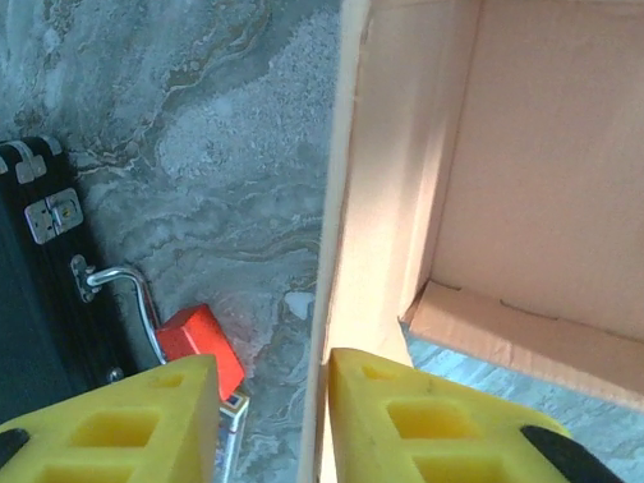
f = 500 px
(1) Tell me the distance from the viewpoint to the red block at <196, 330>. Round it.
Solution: Estimated at 0.33m.
